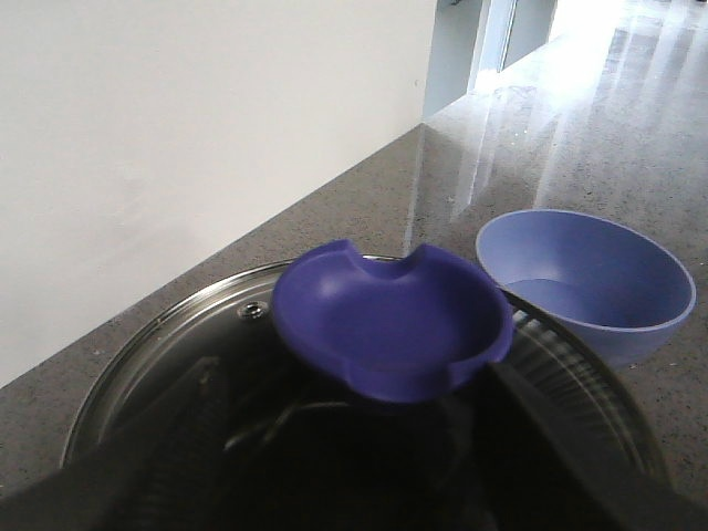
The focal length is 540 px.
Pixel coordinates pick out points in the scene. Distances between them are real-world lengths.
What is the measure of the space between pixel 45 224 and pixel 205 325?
0.636 ft

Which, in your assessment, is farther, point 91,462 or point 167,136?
point 167,136

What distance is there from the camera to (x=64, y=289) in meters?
0.362

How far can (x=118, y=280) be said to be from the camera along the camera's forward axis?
0.399 metres

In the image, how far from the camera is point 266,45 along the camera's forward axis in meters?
0.446

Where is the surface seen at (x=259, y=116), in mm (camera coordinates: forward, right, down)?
(470, -82, -109)

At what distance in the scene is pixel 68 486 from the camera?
2.69 inches

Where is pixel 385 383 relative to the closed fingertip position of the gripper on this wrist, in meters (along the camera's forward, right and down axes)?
(0.007, 0.007, -0.001)

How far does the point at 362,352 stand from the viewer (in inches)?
5.31

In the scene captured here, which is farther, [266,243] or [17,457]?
[266,243]

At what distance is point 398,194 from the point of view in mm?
598

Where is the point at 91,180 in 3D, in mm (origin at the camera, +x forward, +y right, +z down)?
(351, -168, -40)

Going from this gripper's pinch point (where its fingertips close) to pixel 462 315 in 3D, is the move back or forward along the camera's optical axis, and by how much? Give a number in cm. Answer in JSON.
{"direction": "forward", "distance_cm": 2.9}

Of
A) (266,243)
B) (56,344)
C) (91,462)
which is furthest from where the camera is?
(266,243)

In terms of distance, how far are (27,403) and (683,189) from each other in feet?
2.253

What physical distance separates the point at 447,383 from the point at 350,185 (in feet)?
1.627

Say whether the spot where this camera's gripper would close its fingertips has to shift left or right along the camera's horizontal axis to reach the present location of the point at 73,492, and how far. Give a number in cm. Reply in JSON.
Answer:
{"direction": "left", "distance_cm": 3.4}

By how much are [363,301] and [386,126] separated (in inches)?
22.24

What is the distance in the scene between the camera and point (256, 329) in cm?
20.2

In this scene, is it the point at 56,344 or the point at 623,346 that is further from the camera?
the point at 56,344

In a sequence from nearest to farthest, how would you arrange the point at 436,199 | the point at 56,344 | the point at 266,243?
the point at 56,344
the point at 266,243
the point at 436,199

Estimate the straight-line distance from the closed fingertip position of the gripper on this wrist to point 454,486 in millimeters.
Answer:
54

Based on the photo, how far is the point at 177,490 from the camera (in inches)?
3.38

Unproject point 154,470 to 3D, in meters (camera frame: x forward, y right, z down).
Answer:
(0.076, -0.028, 0.031)

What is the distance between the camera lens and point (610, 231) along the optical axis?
44.2cm

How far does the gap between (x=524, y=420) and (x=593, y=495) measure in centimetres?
2.0

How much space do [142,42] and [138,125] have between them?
0.053m
